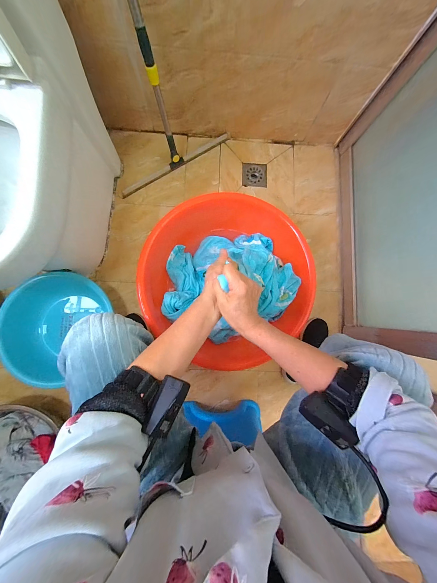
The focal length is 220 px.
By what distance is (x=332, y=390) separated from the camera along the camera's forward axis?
30.0 cm

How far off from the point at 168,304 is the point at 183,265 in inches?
6.26

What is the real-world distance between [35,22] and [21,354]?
822 millimetres

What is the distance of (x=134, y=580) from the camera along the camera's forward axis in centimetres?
14.4

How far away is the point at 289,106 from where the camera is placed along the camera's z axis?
0.747 metres

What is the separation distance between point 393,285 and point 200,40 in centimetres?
86.1

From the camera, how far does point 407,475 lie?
0.673ft

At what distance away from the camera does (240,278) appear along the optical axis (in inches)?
13.43

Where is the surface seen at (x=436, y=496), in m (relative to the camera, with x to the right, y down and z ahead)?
(0.183, 0.172, 0.182)

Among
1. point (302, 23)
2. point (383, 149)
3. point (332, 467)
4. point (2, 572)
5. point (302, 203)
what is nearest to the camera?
point (2, 572)

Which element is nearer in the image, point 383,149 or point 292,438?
point 292,438

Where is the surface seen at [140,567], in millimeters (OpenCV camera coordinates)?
(-54, 191, 151)

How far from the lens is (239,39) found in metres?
0.573

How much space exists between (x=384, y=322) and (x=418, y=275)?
0.173 meters

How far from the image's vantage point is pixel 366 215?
74.2 cm

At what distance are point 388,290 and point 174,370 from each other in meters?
0.677

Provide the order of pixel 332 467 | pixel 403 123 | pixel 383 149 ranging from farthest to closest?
pixel 383 149, pixel 403 123, pixel 332 467

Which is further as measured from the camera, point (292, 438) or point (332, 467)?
point (292, 438)

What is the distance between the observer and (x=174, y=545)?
169 mm

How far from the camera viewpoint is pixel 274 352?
34.1 centimetres

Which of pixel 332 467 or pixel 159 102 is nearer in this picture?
pixel 332 467

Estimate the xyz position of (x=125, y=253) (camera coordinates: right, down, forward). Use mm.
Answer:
(-345, -139, 806)

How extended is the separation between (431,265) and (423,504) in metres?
0.548
